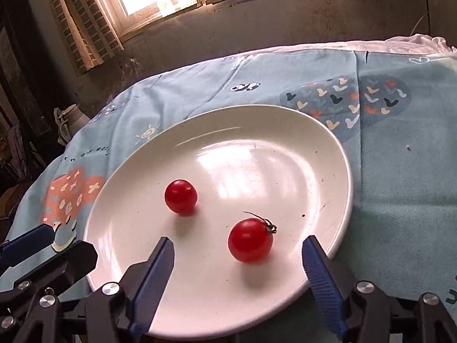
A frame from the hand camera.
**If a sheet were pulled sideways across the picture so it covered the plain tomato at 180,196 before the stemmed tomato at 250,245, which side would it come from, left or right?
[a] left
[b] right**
[a] left

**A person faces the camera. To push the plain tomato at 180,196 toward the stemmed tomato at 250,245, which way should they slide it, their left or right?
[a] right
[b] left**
[b] left

